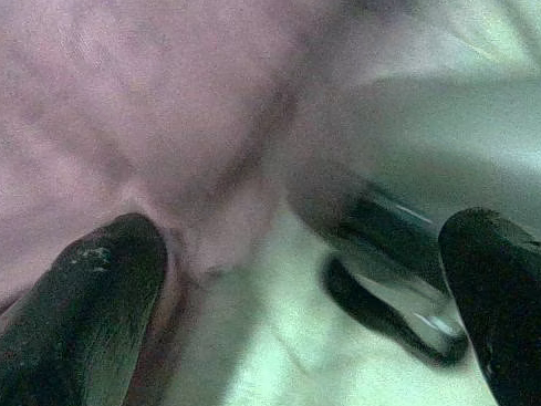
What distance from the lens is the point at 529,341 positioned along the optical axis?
68 millimetres

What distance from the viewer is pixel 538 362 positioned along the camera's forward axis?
0.066 metres

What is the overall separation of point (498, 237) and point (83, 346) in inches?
2.83

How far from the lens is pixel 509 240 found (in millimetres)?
80

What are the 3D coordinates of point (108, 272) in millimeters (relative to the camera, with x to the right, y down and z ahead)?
(-26, 11, 71)

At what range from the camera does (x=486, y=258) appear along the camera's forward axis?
0.081 metres

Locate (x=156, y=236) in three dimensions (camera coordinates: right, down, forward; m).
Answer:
(-0.026, 0.007, 0.101)

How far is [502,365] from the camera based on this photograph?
0.076 m

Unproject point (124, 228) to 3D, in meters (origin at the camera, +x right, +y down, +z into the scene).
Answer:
(-0.028, 0.005, 0.087)

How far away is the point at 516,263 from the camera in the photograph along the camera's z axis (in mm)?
74

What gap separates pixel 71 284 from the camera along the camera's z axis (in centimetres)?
6.6

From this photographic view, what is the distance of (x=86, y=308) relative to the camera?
2.53 inches

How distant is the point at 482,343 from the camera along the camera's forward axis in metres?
0.084
